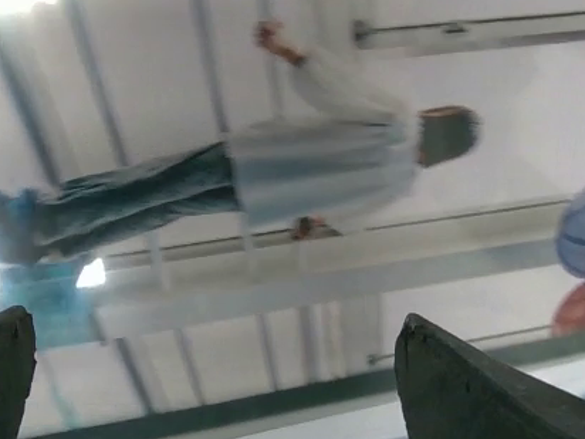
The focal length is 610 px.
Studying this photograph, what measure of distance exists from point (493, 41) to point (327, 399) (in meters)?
0.170

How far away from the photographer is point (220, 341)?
0.261 meters

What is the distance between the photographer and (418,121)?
0.841ft

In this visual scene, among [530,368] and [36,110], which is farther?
[530,368]

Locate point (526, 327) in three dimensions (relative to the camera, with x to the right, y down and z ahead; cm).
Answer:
(11.3, 5.3, 30.6)

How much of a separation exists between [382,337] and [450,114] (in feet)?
0.336

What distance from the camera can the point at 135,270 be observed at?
0.240 m

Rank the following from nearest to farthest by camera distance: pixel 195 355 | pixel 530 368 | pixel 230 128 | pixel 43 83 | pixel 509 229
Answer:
pixel 43 83
pixel 230 128
pixel 195 355
pixel 509 229
pixel 530 368

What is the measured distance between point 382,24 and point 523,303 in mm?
150

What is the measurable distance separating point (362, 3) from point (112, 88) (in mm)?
97

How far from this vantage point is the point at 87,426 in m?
0.252

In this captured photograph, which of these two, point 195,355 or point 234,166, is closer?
point 234,166

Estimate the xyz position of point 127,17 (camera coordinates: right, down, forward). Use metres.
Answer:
(-0.059, -0.071, 0.215)

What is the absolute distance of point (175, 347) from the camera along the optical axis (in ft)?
0.835

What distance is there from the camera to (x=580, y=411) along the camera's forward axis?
9.1 cm

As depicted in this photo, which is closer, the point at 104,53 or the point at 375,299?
the point at 104,53

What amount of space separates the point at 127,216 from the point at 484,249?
16.0cm

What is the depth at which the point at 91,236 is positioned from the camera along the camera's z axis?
23.0cm

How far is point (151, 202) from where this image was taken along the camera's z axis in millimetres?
233

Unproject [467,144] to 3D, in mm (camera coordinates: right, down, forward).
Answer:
(73, -31, 266)

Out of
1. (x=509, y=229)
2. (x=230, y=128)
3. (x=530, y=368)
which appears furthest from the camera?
(x=530, y=368)

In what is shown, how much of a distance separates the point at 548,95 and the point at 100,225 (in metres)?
0.193

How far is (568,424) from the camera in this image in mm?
84
